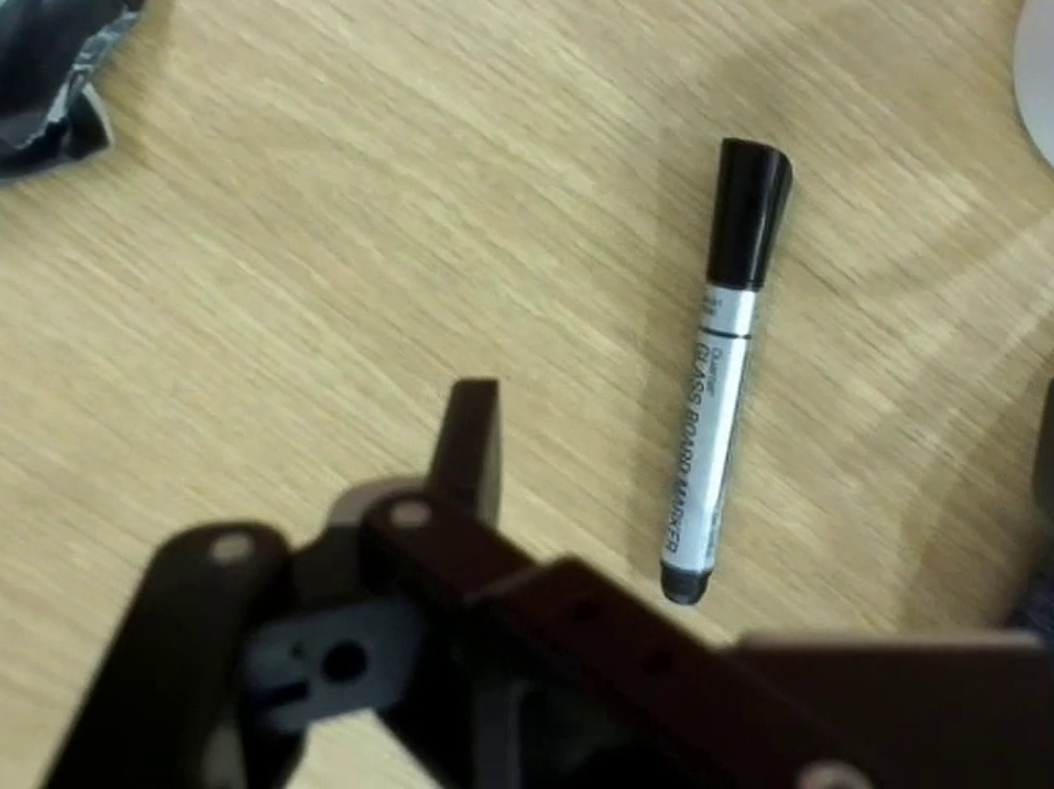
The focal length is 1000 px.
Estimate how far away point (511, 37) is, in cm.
27.2
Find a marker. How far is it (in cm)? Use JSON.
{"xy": [755, 178], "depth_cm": 26.3}
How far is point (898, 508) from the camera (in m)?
0.297
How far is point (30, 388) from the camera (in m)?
0.294
